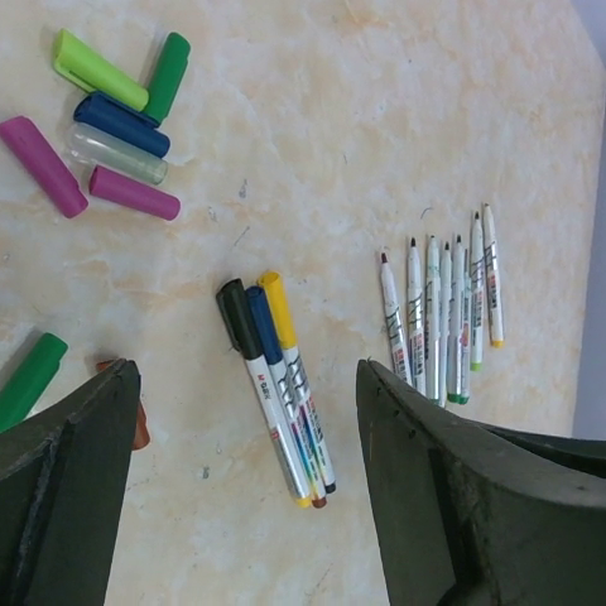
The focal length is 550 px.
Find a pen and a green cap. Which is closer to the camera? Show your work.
Pen: at (231, 299), depth ≈ 26.9 cm
Green cap: at (78, 63), depth ≈ 20.9 cm
Depths: 20.9 < 26.9
Closer to the camera: green cap
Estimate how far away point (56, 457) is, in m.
0.085
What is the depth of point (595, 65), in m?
0.690
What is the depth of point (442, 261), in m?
0.427
